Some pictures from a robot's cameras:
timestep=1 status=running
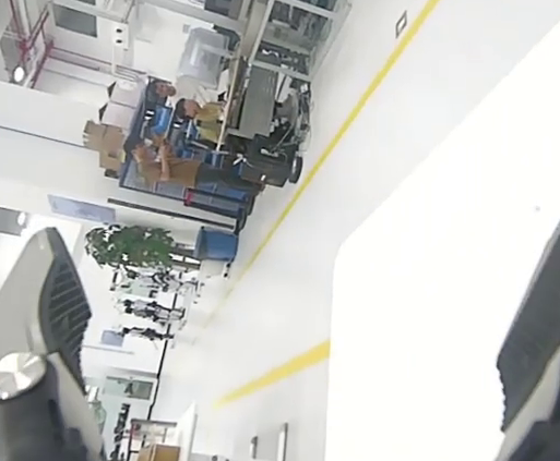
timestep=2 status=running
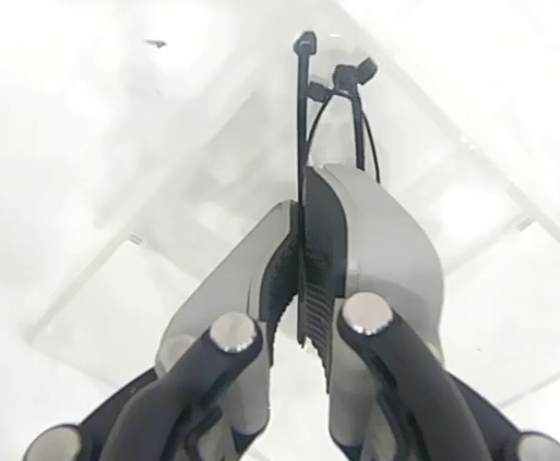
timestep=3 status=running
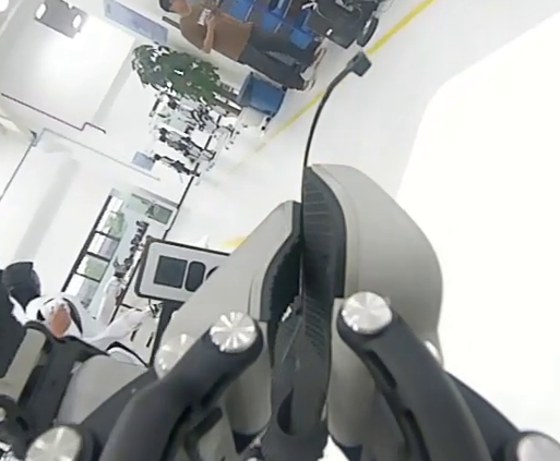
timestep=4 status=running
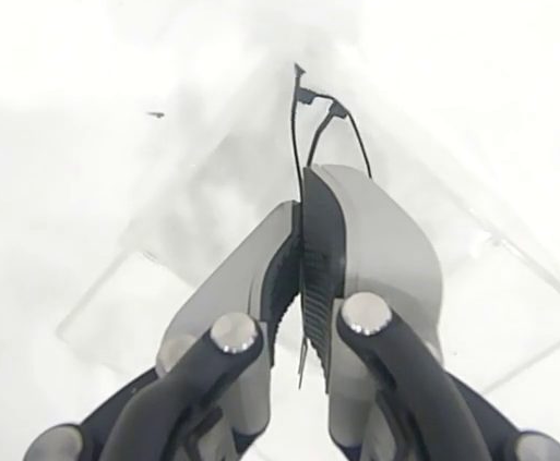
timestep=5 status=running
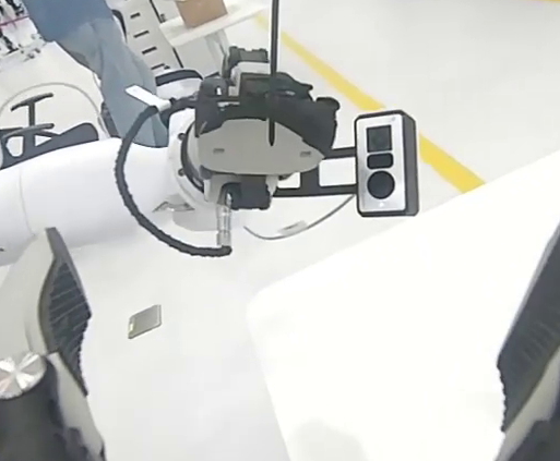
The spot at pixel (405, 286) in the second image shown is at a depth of 0.10 metres.
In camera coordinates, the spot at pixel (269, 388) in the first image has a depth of 3.63 metres.
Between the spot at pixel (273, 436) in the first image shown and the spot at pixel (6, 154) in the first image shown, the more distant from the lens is the spot at pixel (6, 154) in the first image shown.
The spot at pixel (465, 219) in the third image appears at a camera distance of 0.51 metres.
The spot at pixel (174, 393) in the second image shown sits 0.08 metres from the camera.
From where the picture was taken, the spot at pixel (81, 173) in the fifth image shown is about 0.40 metres away.
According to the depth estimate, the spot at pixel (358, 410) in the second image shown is 0.09 metres from the camera.
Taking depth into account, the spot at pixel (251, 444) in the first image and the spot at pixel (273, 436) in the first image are 0.48 metres apart.
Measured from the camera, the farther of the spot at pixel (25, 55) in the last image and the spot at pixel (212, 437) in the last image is the spot at pixel (25, 55) in the last image.
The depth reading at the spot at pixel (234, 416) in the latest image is 1.44 metres.
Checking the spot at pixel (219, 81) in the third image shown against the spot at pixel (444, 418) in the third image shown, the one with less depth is the spot at pixel (444, 418) in the third image shown.
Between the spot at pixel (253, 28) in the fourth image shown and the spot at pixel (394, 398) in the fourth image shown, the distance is 0.09 metres.
